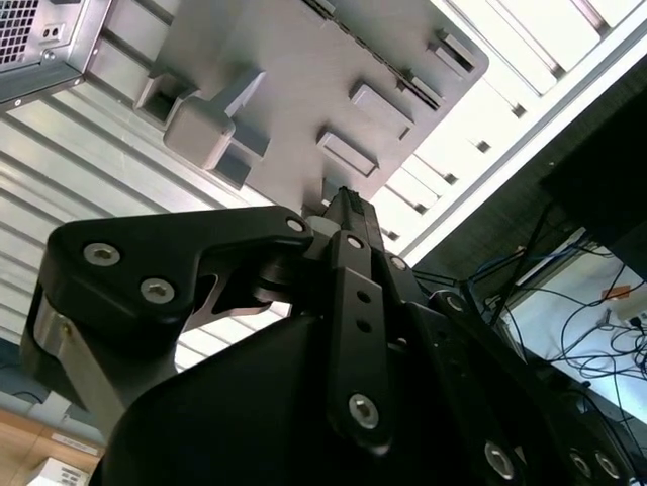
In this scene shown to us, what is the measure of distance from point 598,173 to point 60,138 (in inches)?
48.64

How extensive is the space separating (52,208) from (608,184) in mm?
1224

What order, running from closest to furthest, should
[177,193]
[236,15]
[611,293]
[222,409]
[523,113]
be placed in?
[222,409], [236,15], [523,113], [177,193], [611,293]

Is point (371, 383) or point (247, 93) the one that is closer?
point (371, 383)

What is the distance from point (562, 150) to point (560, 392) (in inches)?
43.23

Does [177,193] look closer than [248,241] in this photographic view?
No

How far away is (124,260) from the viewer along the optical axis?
7.9cm

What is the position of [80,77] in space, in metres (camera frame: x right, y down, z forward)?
(-0.196, -0.131, 0.321)

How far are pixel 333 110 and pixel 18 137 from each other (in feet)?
0.94

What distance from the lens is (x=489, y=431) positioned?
70mm

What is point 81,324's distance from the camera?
75 mm

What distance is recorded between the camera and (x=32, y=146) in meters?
0.37

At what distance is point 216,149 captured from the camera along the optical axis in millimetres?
214

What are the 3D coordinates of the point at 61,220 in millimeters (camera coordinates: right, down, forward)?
(-268, -20, 407)

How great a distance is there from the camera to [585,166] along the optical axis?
112.7 centimetres

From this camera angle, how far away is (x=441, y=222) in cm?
40.0

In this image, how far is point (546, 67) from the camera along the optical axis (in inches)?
12.60

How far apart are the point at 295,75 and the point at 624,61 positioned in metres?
0.26

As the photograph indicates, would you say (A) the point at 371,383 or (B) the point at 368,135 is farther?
(B) the point at 368,135

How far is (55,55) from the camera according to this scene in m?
0.30

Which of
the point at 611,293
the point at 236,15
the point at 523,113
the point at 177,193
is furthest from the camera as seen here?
the point at 611,293

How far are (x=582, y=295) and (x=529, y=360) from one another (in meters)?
0.36

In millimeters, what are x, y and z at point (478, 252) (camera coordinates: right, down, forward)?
(549, 45, 1404)
